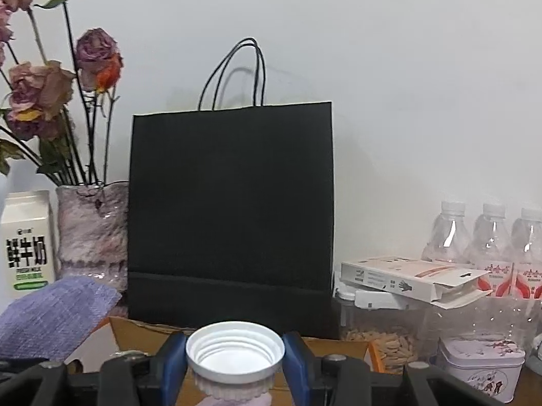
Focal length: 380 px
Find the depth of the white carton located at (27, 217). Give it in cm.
It's roughly 46.2 centimetres from the lens.
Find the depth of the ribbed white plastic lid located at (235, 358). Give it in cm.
It's roughly 12.1 centimetres from the lens.
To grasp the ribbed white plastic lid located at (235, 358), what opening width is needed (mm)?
Around 31 millimetres, I'd say.
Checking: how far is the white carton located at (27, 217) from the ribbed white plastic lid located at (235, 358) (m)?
Roughly 0.451 metres in a straight line.
